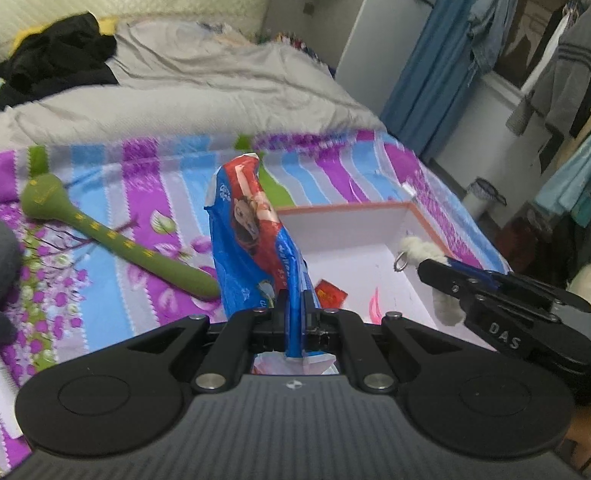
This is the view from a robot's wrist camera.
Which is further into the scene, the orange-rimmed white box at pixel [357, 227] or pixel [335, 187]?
pixel [335, 187]
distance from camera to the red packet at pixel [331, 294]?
approx. 15.9 inches
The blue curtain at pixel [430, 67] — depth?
approx. 71.2 inches
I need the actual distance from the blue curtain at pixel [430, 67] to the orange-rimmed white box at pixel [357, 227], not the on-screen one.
approx. 84.0 inches
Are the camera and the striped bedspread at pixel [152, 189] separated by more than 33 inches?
no
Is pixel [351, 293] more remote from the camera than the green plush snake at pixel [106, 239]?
yes
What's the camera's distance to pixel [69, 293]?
approx. 12.7 inches
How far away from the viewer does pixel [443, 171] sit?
approx. 85.1 inches
